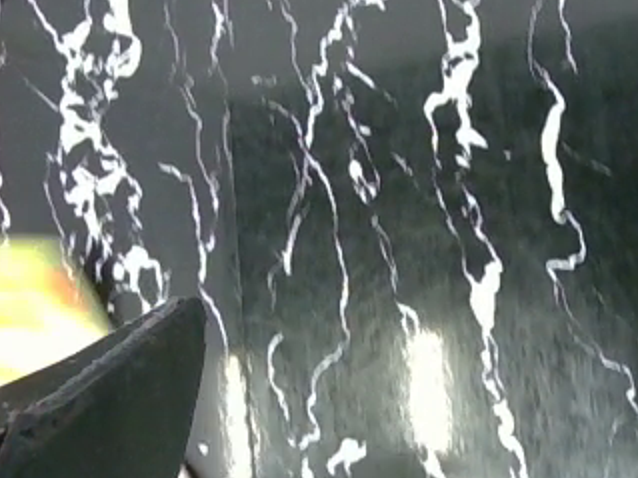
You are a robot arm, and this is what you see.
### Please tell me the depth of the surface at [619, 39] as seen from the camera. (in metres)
Roughly 0.308 metres from the viewpoint.

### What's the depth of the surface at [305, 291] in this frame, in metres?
I'd say 0.381 metres.

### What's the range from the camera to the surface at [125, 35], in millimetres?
That's 432 millimetres.

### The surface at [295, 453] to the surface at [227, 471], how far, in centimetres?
Somewhere around 4.1 centimetres.

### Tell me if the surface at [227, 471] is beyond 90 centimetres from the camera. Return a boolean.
False

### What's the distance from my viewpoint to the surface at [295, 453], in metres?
I'd estimate 0.385 metres.

